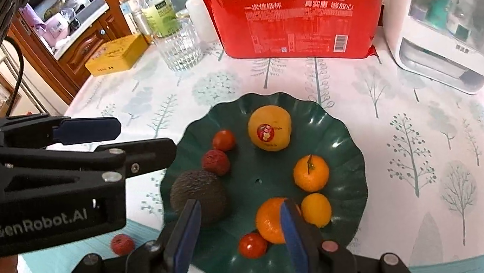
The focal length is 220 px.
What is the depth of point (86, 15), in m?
1.022
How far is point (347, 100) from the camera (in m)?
0.295
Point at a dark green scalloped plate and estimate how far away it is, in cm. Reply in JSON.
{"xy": [348, 153], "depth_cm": 23.1}
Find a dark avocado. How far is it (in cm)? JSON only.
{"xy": [200, 191], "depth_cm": 20.5}
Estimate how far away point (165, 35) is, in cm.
46.3
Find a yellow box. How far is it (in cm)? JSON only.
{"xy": [116, 54], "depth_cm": 44.1}
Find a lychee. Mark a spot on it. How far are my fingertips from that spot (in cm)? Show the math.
Where the fingertips would meet: pixel (242, 207), depth: about 12.9 cm
Lychee: pixel (215, 162), depth: about 25.3 cm
Forward = object depth - fingertip depth = 25.3 - 12.9 = 12.4 cm
Right of the fingertips: about -3.0 cm
Down from the fingertips: about -2.0 cm
Straight-line distance = sqrt(forward^2 + right^2 + down^2) = sqrt(12.4^2 + (-3.0)^2 + (-2.0)^2) = 12.9 cm
